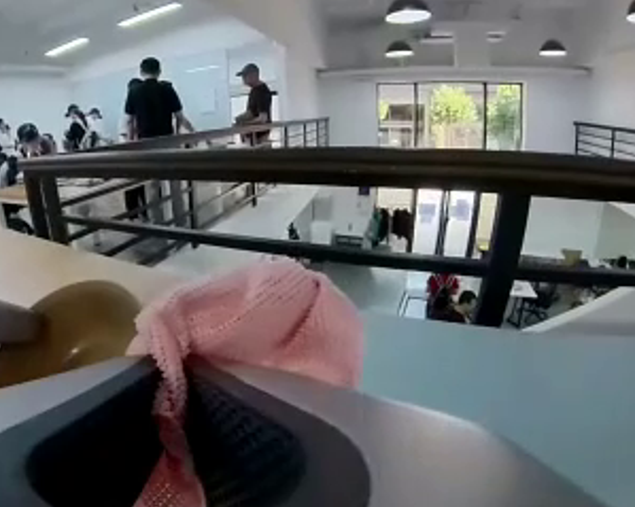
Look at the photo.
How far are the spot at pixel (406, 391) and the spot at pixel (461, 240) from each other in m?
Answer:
9.32 m
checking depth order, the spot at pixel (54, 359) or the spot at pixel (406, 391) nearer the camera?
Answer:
the spot at pixel (54, 359)
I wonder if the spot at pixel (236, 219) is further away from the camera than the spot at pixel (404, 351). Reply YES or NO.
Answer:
YES
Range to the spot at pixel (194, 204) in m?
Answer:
2.45 m
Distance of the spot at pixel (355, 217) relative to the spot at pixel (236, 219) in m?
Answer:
6.15 m
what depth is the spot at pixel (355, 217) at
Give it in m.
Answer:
9.14 m
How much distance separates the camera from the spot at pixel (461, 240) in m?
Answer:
9.02 m
